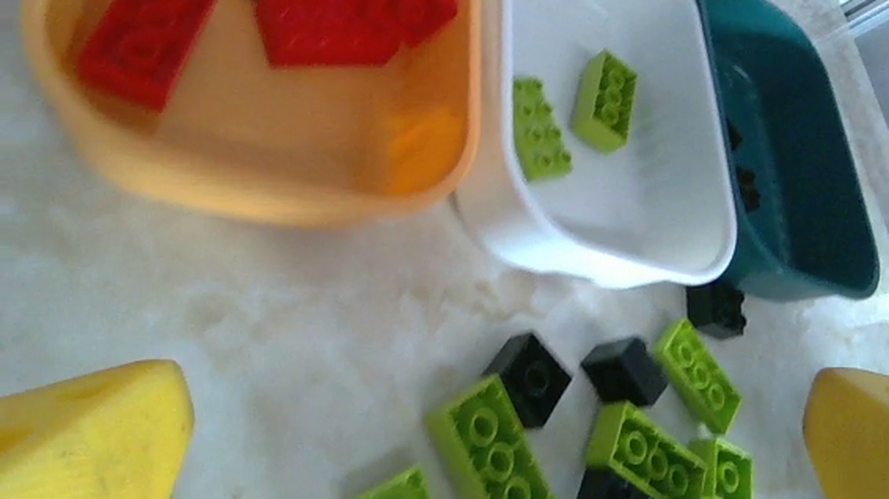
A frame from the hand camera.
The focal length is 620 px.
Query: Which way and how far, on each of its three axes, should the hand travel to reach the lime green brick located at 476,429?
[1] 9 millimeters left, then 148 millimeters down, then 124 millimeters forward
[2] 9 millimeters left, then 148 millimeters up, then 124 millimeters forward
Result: [1]
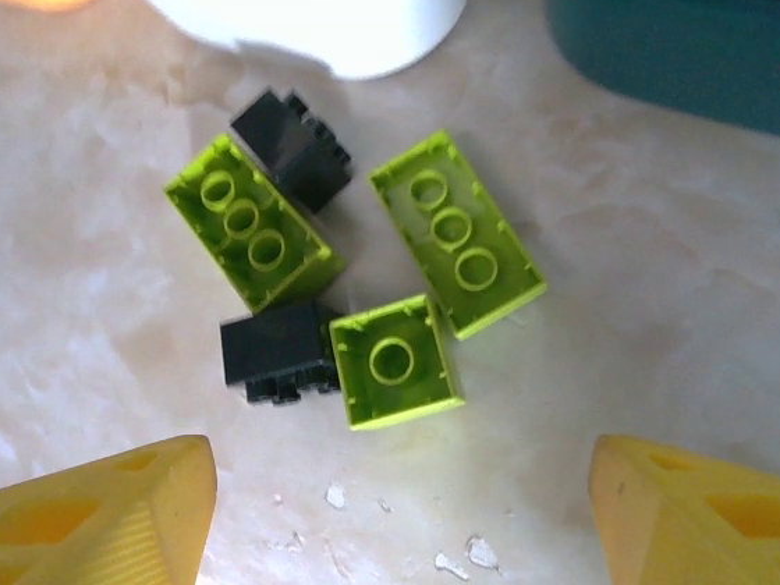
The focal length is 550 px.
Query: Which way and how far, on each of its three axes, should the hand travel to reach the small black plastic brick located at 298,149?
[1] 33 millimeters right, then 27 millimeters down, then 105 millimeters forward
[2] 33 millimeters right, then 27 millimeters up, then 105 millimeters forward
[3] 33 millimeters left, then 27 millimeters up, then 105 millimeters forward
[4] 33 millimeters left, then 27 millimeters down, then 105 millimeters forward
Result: [3]
